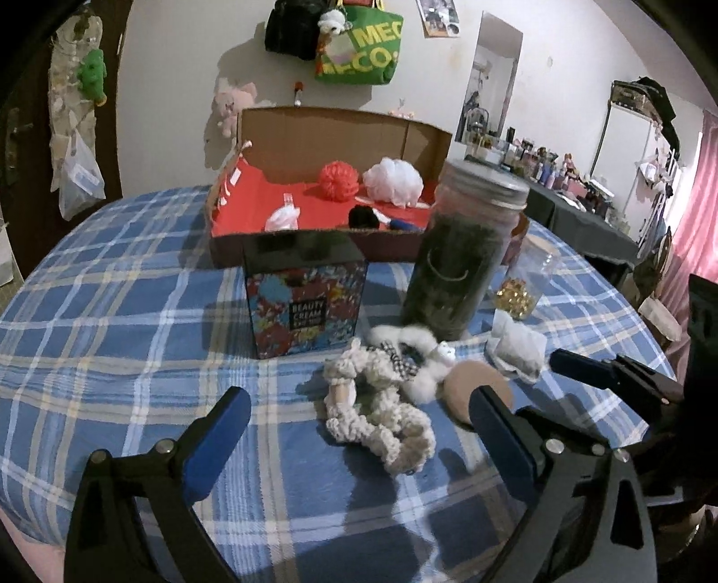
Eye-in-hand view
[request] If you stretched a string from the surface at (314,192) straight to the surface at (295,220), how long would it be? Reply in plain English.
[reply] distance from the surface at (314,192) to the surface at (295,220) is roughly 126 mm
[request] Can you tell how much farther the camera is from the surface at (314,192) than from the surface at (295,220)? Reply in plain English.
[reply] Behind the surface at (295,220), at a greater camera distance, sits the surface at (314,192), by 96 mm.
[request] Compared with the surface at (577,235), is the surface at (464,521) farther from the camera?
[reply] nope
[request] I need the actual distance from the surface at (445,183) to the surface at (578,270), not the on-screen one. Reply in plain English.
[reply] Taking depth into account, the surface at (445,183) and the surface at (578,270) are 410 mm apart.
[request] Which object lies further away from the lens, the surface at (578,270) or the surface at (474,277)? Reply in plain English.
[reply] Between the surface at (578,270) and the surface at (474,277), the greater distance from the camera belongs to the surface at (578,270).
